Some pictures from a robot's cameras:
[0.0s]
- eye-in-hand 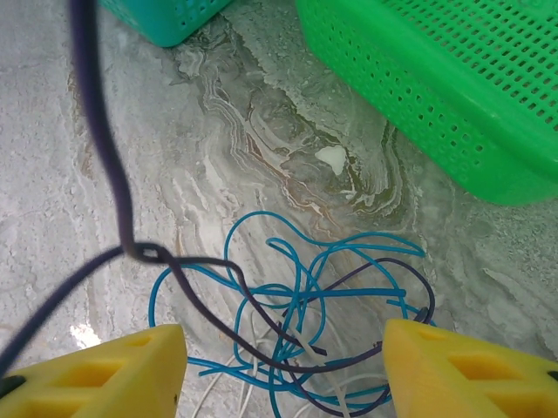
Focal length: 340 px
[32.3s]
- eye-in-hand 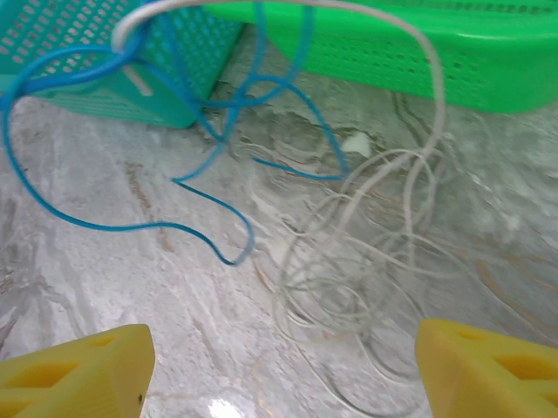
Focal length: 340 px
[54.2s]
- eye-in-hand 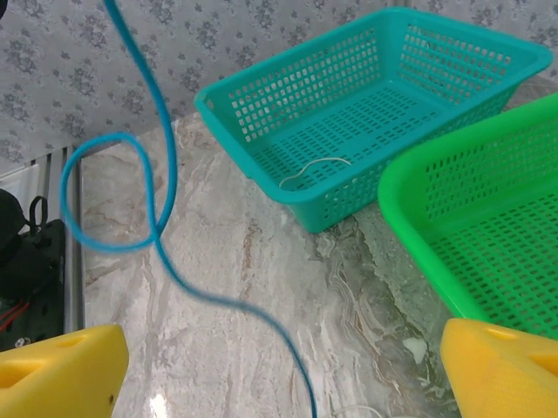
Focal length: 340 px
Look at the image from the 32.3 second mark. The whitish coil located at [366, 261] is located 12.2 centimetres from the end effector's fingertips.
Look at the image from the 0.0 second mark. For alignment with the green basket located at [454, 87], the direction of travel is right.
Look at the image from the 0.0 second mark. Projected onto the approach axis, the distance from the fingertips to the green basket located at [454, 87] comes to 5.7 centimetres.
